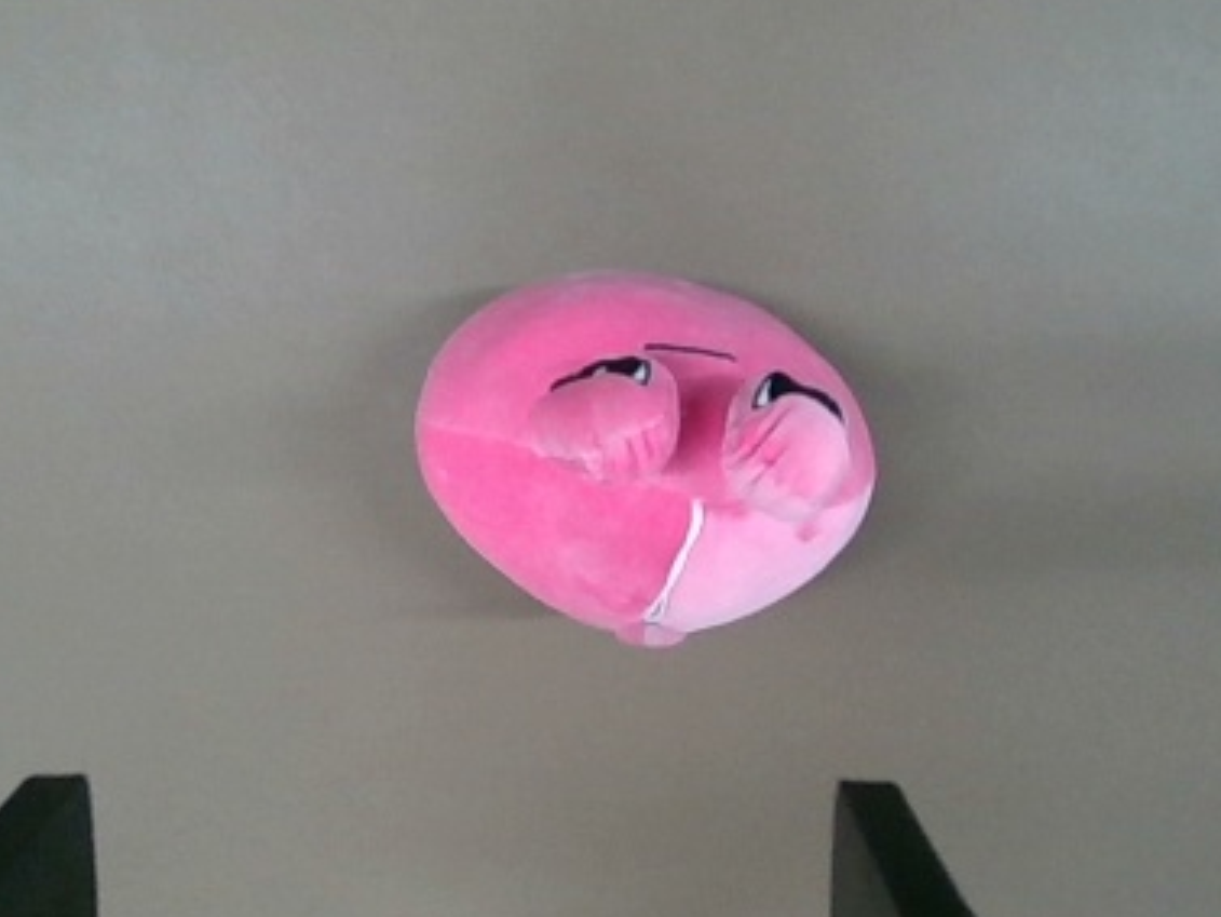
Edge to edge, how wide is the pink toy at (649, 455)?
166 millimetres

